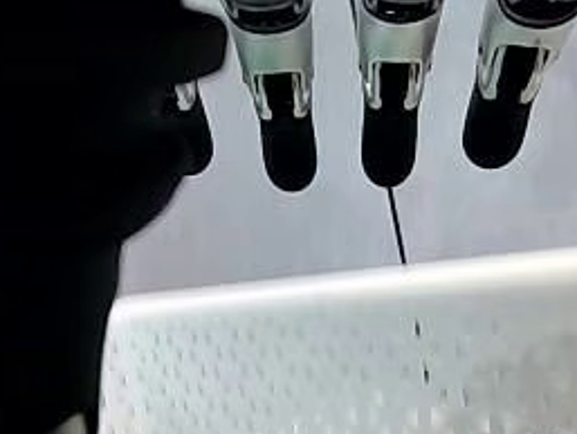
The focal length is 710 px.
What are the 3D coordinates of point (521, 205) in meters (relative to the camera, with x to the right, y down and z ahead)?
(0.154, -0.007, 0.466)

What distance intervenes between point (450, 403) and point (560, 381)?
0.130 feet

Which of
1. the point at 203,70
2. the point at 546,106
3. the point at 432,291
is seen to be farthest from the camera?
the point at 546,106

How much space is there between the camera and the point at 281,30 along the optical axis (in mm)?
150

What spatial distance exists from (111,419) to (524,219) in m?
0.289

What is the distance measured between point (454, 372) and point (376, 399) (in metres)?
0.035

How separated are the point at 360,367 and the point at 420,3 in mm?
156

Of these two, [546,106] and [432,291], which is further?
[546,106]

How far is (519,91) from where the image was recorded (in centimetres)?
14.5

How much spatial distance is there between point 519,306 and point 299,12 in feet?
0.368

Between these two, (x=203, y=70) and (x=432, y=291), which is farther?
(x=432, y=291)

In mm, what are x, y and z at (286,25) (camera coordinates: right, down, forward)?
(0, -37, 148)

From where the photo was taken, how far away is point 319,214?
64.6cm

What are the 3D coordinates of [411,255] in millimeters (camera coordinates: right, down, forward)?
(99, 30, 560)

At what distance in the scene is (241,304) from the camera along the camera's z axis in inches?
11.03

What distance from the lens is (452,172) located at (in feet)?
1.693

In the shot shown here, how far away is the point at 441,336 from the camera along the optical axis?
22.7cm

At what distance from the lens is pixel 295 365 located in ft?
0.882

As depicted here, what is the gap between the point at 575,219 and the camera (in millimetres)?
431

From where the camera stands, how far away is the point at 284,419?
279 mm

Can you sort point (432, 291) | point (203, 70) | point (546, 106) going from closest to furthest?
point (203, 70) → point (432, 291) → point (546, 106)

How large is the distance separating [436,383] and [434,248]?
1.034 feet
